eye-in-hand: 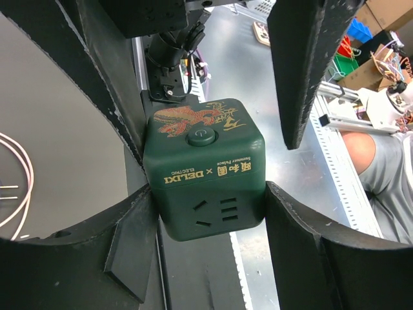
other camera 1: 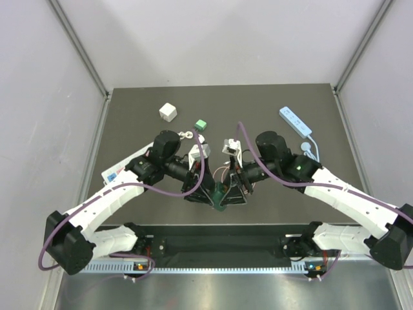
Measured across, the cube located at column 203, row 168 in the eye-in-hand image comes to 5.4 centimetres.
